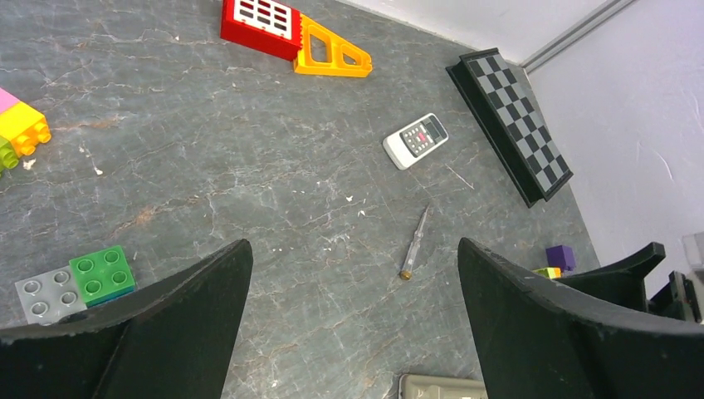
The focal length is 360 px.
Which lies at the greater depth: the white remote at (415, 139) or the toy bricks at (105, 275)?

The white remote

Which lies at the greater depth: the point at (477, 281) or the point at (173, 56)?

The point at (173, 56)

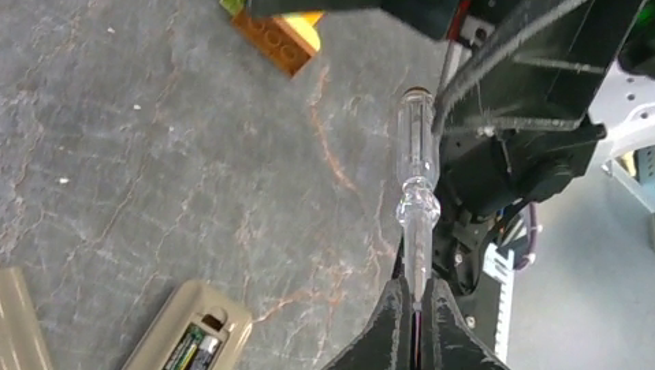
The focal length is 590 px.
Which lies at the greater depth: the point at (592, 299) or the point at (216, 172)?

The point at (592, 299)

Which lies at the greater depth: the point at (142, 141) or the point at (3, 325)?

The point at (142, 141)

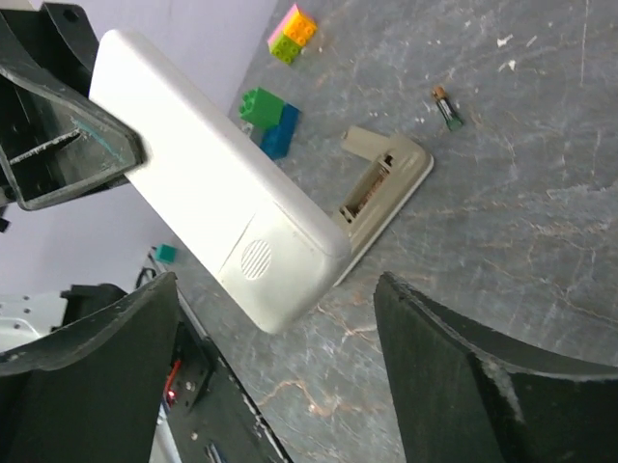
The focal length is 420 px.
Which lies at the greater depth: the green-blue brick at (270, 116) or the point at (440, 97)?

The green-blue brick at (270, 116)

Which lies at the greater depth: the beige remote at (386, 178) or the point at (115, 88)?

The beige remote at (386, 178)

